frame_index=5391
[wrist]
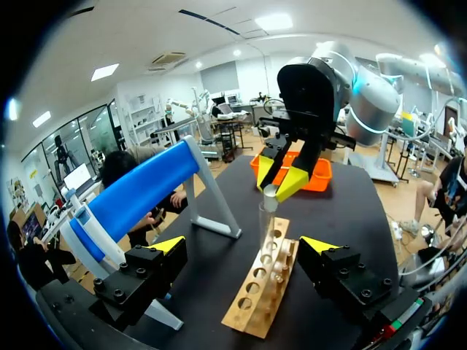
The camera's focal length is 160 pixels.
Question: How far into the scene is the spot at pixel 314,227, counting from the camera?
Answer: 38.3 cm.

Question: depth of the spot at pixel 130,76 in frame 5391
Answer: 270.9 cm.

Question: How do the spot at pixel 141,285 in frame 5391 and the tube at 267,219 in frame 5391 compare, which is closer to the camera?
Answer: The spot at pixel 141,285 in frame 5391.

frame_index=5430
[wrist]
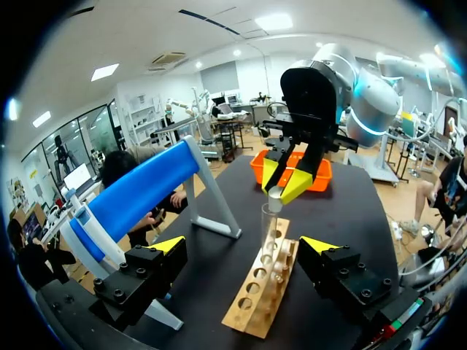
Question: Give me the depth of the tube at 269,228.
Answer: 18.6 cm.

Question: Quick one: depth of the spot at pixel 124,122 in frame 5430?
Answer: 324.3 cm.

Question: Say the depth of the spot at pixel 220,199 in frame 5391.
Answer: 34.9 cm.

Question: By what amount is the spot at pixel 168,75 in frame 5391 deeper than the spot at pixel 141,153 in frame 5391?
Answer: 313.8 cm.

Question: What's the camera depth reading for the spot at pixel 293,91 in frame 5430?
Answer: 15.0 cm.

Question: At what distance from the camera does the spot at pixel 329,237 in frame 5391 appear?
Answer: 33.9 cm.

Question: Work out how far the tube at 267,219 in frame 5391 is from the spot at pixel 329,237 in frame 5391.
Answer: 28.0 cm.

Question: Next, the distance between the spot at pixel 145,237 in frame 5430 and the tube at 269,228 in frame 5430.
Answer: 101.2 cm.

